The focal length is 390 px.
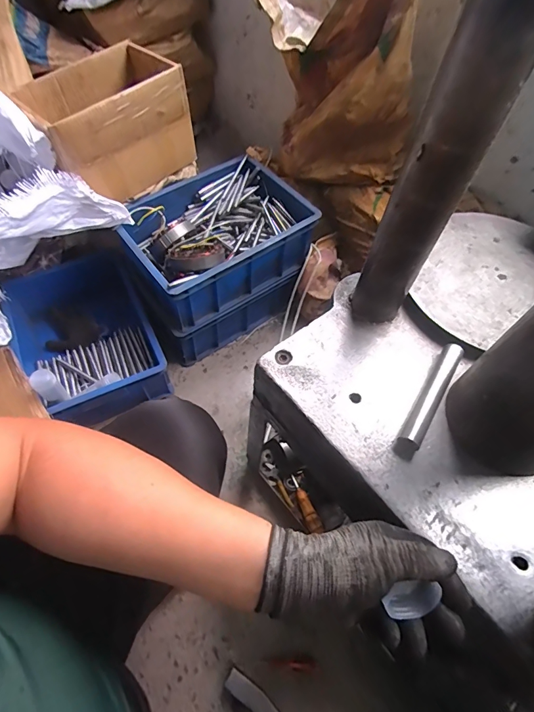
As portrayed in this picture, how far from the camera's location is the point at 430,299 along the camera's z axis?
0.540m

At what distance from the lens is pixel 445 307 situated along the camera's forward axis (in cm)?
53.4

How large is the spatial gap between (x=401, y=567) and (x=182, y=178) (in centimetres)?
95.2

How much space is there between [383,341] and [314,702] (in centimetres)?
64.1

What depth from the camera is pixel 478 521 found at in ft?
1.352

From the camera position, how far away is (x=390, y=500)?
1.359 feet

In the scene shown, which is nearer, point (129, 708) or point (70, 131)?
point (129, 708)

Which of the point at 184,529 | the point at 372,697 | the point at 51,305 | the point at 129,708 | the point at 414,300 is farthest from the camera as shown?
the point at 51,305

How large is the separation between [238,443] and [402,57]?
0.876m

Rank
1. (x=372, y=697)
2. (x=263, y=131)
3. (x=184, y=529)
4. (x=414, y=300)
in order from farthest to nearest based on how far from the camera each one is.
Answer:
(x=263, y=131) > (x=372, y=697) > (x=414, y=300) > (x=184, y=529)

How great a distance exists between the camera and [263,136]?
60.63 inches

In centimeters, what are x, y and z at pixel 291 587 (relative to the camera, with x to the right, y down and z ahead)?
(1.7, 16.9, 28.0)

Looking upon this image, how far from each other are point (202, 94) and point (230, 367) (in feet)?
3.542

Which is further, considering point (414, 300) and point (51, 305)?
point (51, 305)

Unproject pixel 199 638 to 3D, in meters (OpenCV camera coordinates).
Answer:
(-0.127, 0.524, 0.702)

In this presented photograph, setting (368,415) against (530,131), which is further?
(530,131)

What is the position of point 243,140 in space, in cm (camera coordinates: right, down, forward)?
(-9.9, -85.6, 155.5)

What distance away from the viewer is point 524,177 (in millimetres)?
870

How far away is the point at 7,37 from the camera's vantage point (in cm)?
104.8

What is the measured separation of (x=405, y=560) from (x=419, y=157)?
1.104 feet

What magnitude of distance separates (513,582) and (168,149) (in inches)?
38.96

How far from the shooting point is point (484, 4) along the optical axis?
0.881 ft

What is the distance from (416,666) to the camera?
66.6 cm
